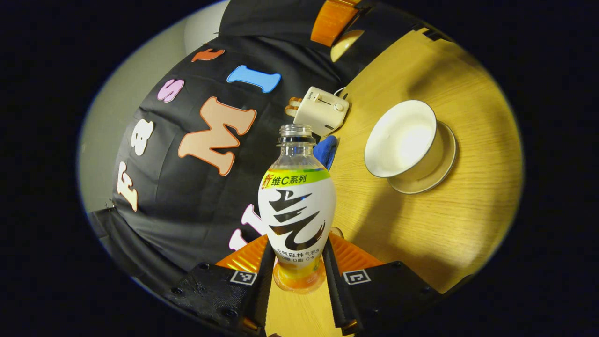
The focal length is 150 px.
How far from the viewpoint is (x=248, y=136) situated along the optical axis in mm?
679

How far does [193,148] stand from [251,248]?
73.0 cm

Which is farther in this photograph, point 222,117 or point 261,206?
point 222,117

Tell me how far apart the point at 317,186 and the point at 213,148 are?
703 mm

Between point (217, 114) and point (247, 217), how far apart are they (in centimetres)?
60.3

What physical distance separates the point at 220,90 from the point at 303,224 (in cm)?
91.8

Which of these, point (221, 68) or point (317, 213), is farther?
point (221, 68)

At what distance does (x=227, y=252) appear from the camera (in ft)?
1.952

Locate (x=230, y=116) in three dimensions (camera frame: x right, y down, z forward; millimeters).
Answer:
(-347, -312, 652)

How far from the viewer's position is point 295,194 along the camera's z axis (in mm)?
85

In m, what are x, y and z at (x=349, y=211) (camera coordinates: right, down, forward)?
(0.080, 0.071, 0.216)

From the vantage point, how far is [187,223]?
0.574 meters

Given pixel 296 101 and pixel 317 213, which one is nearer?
pixel 317 213

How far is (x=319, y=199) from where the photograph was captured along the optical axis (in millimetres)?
88

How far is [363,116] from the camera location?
1.148 ft

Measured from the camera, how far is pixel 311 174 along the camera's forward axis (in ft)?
0.297

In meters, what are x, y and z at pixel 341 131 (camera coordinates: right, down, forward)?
(0.141, -0.149, 0.461)

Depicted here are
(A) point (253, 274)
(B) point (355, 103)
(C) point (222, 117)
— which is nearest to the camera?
(A) point (253, 274)

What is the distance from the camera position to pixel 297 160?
0.320 ft

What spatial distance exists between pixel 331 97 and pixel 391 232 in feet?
1.552

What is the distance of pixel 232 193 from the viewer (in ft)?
2.145

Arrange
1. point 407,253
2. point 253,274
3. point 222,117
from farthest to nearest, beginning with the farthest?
point 222,117 > point 407,253 > point 253,274

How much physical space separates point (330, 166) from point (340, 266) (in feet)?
1.142
